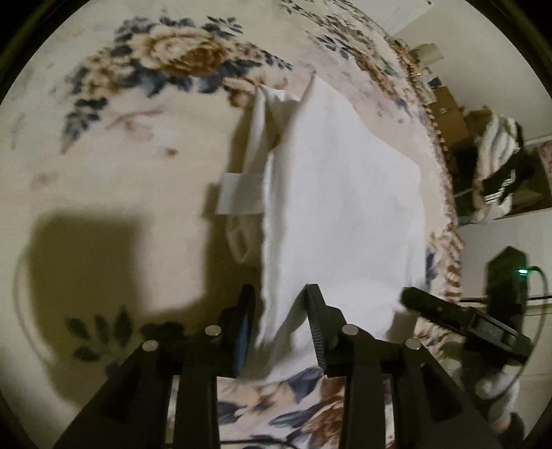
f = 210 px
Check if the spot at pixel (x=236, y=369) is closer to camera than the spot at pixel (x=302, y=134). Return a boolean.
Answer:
true
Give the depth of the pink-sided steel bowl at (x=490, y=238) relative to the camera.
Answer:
not in this picture
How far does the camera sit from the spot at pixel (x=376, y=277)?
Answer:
159 mm
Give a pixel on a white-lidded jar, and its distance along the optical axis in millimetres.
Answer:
not found
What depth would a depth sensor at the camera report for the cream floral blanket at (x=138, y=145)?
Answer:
103 mm
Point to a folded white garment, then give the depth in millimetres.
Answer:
(x=342, y=214), 128 mm
